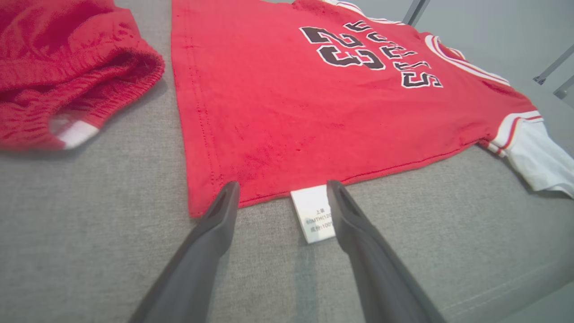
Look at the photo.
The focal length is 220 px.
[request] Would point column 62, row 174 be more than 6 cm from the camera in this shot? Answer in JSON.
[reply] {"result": true}
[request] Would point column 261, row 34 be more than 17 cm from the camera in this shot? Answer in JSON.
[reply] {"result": true}
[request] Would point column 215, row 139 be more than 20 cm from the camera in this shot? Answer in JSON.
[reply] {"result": false}
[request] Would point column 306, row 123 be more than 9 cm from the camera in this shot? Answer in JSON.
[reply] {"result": true}
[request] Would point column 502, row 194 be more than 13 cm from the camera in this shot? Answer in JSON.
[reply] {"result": true}
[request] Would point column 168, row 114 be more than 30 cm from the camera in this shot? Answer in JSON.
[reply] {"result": false}
